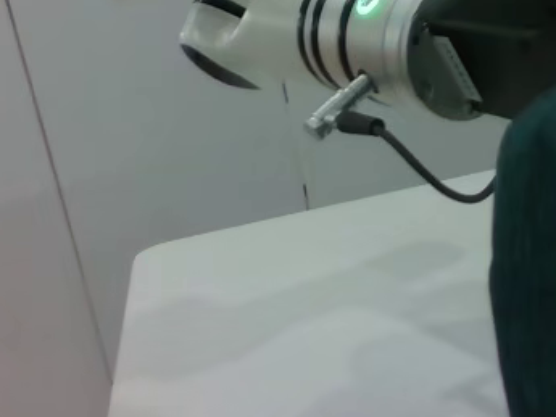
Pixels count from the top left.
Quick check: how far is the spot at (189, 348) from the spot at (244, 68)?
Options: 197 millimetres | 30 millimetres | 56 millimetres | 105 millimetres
197 millimetres

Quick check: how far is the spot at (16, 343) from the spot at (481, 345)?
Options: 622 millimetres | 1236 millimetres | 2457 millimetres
1236 millimetres

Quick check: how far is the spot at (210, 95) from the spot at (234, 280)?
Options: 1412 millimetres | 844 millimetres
844 millimetres

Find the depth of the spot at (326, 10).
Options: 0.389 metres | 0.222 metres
0.389 metres

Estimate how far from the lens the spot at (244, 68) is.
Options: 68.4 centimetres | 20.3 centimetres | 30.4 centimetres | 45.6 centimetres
45.6 centimetres

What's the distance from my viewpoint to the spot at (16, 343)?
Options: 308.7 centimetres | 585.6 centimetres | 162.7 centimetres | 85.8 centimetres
162.7 centimetres

